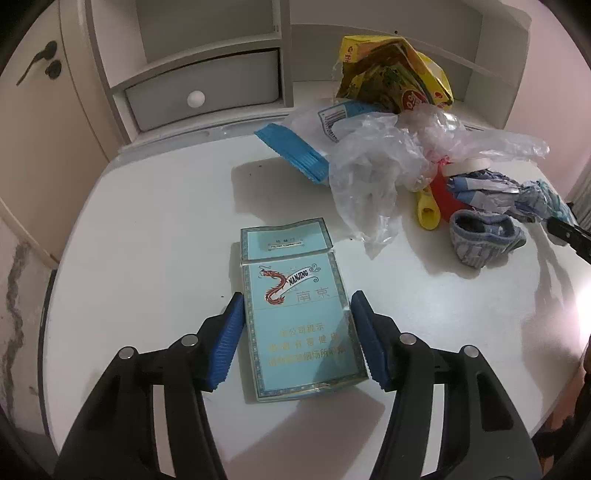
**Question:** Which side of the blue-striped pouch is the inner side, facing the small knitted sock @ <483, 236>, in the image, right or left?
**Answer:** Right.

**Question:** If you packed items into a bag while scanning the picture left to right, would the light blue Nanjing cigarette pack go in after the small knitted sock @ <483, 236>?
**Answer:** No.

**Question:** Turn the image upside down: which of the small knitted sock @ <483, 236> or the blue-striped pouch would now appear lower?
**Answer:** The blue-striped pouch.

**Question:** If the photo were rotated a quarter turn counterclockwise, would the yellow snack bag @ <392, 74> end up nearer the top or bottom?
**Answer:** Top.

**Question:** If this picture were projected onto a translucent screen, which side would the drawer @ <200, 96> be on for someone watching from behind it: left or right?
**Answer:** Right.

